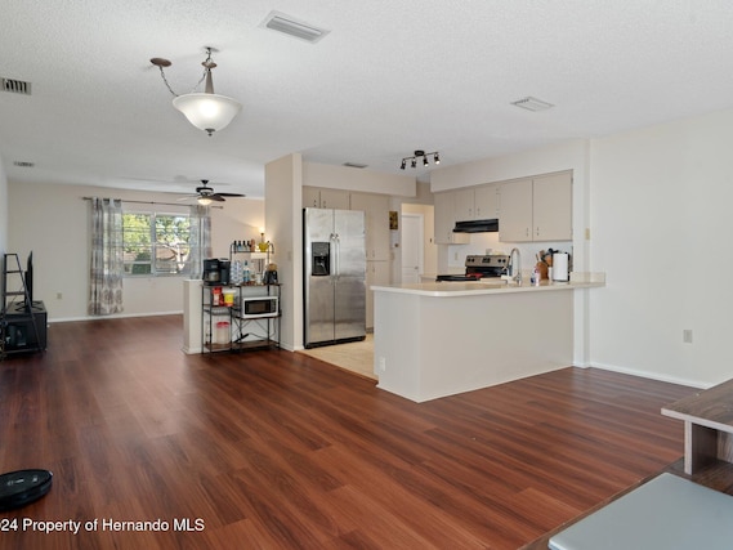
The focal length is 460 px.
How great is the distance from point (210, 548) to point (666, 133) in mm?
5134

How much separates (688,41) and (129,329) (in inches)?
338

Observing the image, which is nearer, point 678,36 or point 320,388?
point 678,36

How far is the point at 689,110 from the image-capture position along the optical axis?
4.10 metres

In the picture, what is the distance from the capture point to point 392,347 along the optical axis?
425cm

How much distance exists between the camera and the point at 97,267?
936 cm

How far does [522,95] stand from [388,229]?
419cm

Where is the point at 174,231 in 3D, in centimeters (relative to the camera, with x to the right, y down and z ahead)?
(-422, -97, 1034)

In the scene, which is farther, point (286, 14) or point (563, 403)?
point (563, 403)

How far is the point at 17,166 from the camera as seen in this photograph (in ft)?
24.0

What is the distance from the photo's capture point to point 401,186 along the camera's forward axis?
7.69 m

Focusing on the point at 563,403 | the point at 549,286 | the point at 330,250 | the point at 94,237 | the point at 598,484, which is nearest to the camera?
the point at 598,484

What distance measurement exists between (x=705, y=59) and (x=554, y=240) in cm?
267

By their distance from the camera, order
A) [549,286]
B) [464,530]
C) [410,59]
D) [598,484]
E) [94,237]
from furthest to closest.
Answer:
[94,237]
[549,286]
[410,59]
[598,484]
[464,530]

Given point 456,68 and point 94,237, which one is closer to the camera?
point 456,68

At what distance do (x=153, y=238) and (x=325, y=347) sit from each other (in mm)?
5708

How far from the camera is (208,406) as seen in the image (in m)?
3.91

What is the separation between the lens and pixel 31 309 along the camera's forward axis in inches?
239

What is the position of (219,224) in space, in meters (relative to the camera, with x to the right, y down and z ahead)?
(-3.36, -1.15, 10.74)

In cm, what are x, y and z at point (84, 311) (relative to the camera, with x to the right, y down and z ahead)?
(-564, 72, 946)

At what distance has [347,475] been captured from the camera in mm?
2621

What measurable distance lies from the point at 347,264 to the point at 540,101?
3.57m

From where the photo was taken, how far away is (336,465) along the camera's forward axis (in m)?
2.75
